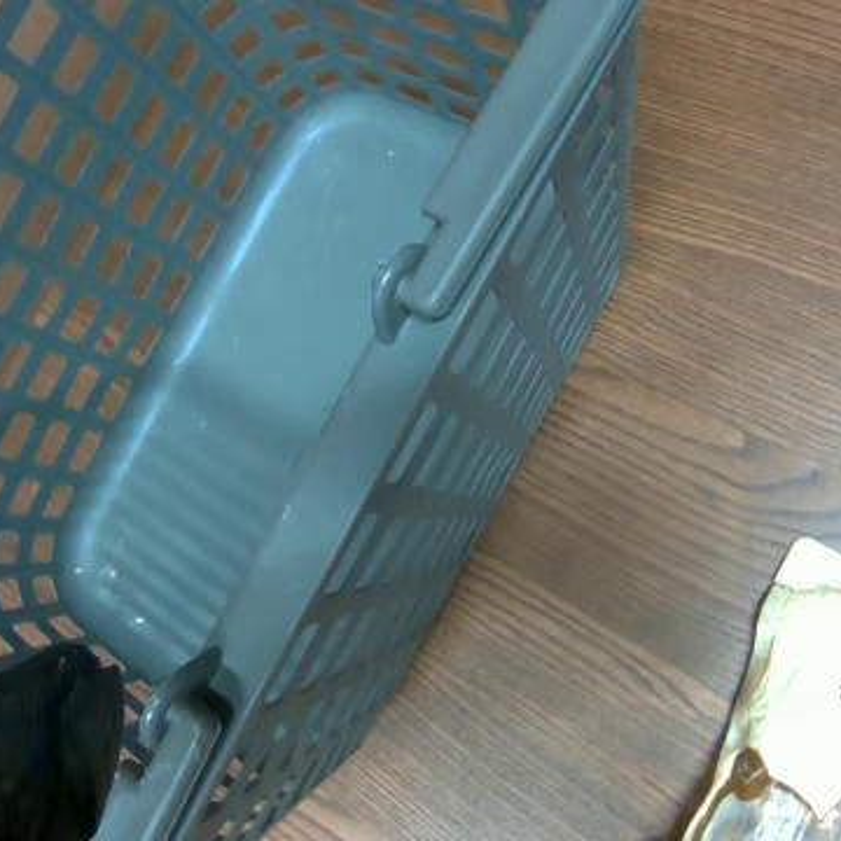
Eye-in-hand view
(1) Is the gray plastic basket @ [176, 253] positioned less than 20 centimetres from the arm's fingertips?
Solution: no
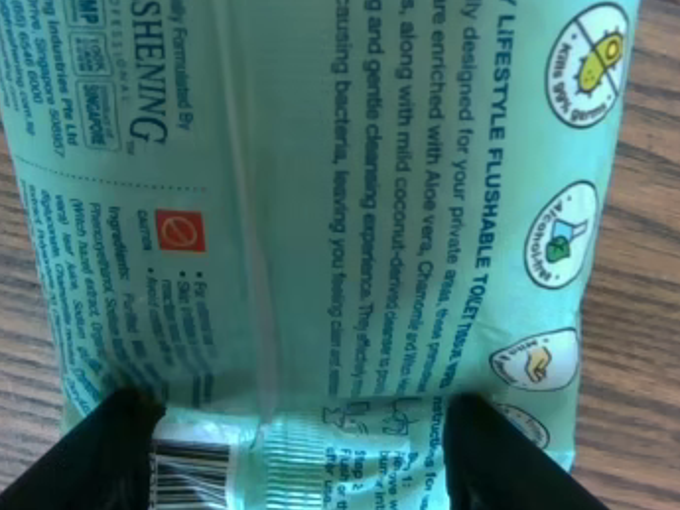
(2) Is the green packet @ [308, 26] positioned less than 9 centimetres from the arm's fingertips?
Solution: yes
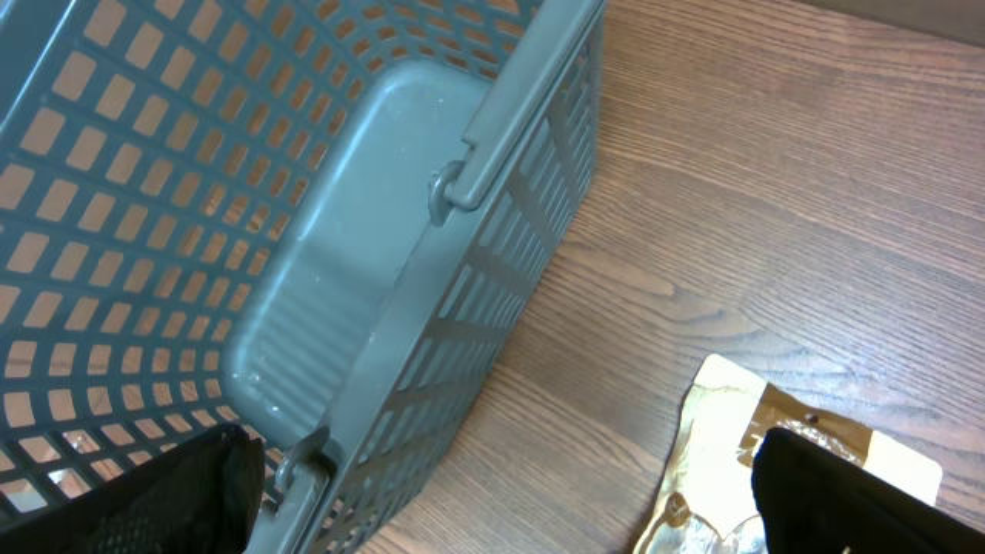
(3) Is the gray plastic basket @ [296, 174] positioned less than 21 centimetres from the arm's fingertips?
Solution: no
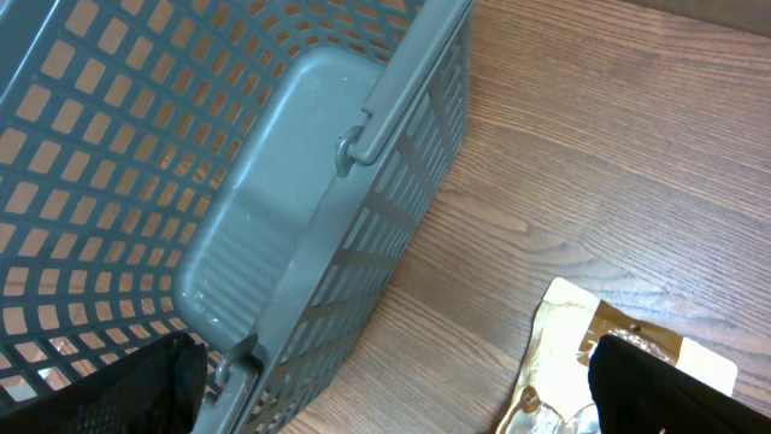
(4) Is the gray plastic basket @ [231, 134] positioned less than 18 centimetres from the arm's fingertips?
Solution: no
